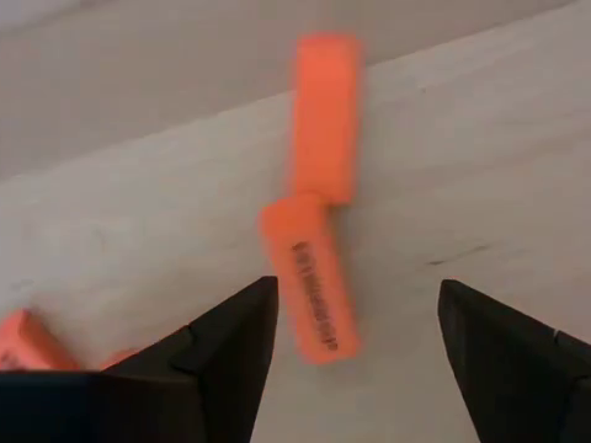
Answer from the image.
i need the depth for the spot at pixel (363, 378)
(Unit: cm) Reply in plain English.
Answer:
The z-distance from the camera to the spot at pixel (363, 378) is 15.1cm.
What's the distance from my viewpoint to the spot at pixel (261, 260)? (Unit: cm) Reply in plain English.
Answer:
Relative to the camera, the spot at pixel (261, 260) sits at a depth of 14.9cm.
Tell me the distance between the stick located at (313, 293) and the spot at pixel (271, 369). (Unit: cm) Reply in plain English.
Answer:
The distance separating the stick located at (313, 293) and the spot at pixel (271, 369) is roughly 4.1cm.
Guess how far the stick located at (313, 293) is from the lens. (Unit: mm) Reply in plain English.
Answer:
The camera is separated from the stick located at (313, 293) by 134mm.
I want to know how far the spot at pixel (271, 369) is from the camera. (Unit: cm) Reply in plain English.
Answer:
Seen from the camera, the spot at pixel (271, 369) lies at a depth of 15.3cm.
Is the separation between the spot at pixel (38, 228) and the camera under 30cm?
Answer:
yes
